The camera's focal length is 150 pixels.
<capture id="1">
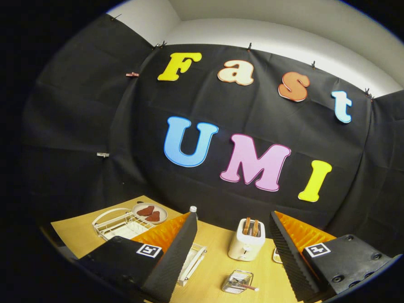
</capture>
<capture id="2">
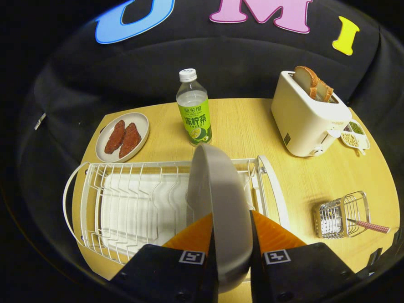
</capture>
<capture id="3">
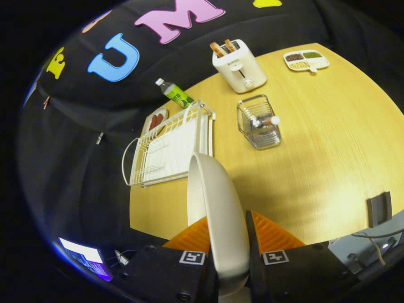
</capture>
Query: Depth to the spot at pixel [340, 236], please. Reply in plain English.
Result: Close to 13.6 cm.
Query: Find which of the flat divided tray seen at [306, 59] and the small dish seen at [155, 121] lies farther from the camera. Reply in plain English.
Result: The small dish is the farther one.
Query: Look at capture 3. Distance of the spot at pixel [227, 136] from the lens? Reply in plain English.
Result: It's roughly 41.8 cm from the lens.
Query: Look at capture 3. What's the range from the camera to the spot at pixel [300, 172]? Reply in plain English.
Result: Close to 25.1 cm.
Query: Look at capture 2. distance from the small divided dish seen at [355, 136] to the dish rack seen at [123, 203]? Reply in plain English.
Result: Estimated: 72.8 cm.
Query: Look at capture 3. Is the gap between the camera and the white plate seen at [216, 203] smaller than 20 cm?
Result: yep
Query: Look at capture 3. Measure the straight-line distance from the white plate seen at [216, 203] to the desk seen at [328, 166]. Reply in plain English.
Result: ~26.3 cm
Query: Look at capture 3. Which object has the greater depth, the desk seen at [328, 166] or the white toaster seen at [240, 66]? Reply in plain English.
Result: It's the white toaster.
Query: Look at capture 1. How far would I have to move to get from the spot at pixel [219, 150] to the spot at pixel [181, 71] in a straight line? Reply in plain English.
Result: They're about 65.0 cm apart.
